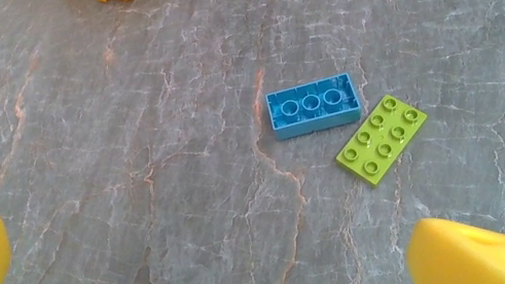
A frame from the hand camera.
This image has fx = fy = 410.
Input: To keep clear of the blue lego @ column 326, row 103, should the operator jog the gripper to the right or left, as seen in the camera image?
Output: Left
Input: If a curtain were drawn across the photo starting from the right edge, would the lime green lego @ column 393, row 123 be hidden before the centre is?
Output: Yes
